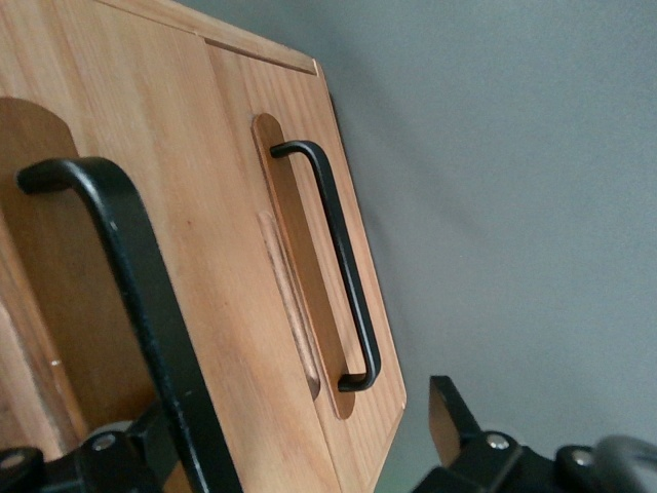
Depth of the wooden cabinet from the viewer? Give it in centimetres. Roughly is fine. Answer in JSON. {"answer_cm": 17}
